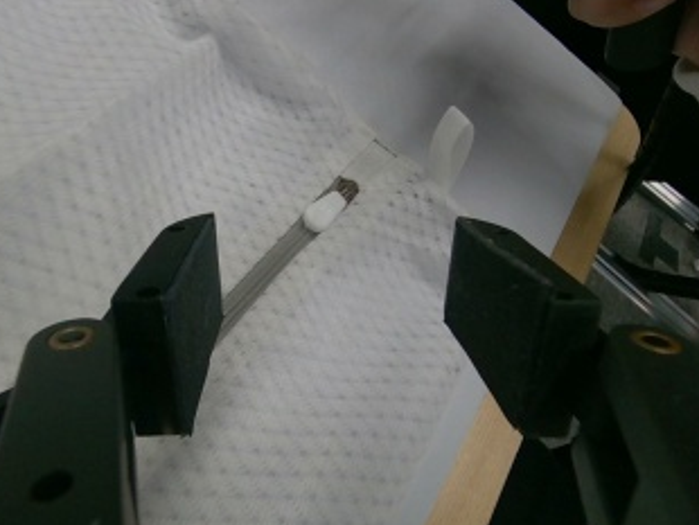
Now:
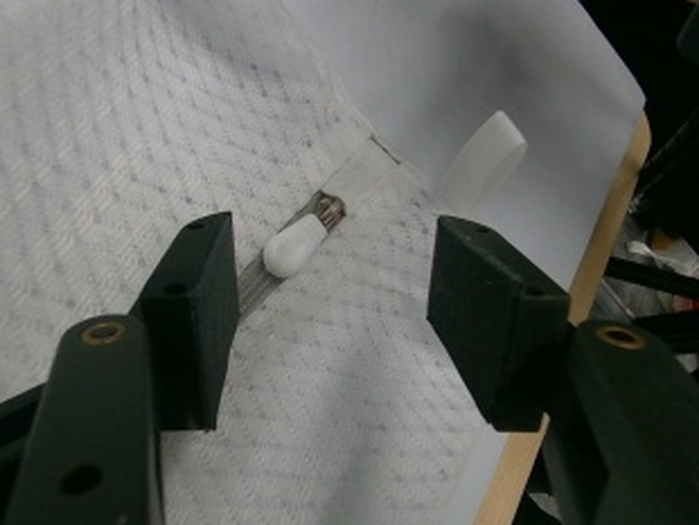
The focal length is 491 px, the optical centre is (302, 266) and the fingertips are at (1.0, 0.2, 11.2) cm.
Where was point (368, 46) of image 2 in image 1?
[369, 80]
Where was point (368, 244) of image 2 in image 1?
[376, 207]
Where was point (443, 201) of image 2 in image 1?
[431, 179]
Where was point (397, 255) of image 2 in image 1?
[397, 213]
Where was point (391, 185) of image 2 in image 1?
[391, 171]
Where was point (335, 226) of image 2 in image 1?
[352, 199]
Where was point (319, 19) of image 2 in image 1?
[329, 65]
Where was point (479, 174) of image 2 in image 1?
[447, 153]
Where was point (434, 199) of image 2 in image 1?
[424, 178]
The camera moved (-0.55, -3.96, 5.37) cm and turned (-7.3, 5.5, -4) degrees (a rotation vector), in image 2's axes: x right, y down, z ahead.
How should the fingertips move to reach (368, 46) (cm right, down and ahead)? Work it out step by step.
Match in image 1: (369, 80)
Lens distortion: small
Without the rotation = (369, 80) rotated by (7.3, -5.5, 4) degrees = (340, 11)
Disparity in y = 11 - 46 = -35 px
Pixels from centre = 11 - 266 = -255 px
Depth = (focal length * move down - pixels from centre * move ahead) / disparity = (491 * (-3.96) - (-255) * 5.37) / (-35) = (-1944.36 - (-1369.35)) / (-35) = -575.01 / (-35) = 16.4 cm
Right of the camera = (x - centre x) * depth / focal length = (368 - 302) * 16.4 / 491 = 2.2 cm
Down from the camera = (y - centre y) * depth / focal length = (46 - 266) * 16.4 / 491 = -7.3 cm
From the fingertips = (right, down, depth) - fingertips = (2.2, -7.3, 16.4) - (1.0, 0.2, 11.2) = (1.2, -7.5, 5.2) cm
Would closing now pinch that exact spot? no
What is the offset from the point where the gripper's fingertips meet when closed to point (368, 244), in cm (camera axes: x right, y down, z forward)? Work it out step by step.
Match in image 1: (376, 207)
Lens distortion: small
Without the rotation = (376, 207) rotated by (7.3, -5.5, 4) degrees = (336, 147)
Disparity in y = 147 - 244 = -97 px
Pixels from centre = 147 - 266 = -119 px
Depth = (focal length * move down - pixels from centre * move ahead) / disparity = (491 * (-3.96) - (-119) * 5.37) / (-97) = (-1944.36 - (-639.03)) / (-97) = -1305.33 / (-97) = 13.5 cm
Right of the camera = (x - centre x) * depth / focal length = (368 - 302) * 13.5 / 491 = 1.8 cm
Down from the camera = (y - centre y) * depth / focal length = (244 - 266) * 13.5 / 491 = -0.6 cm
From the fingertips = (right, down, depth) - fingertips = (1.8, -0.6, 13.5) - (1.0, 0.2, 11.2) = (0.8, -0.8, 2.3) cm
Would closing now pinch that exact spot? no
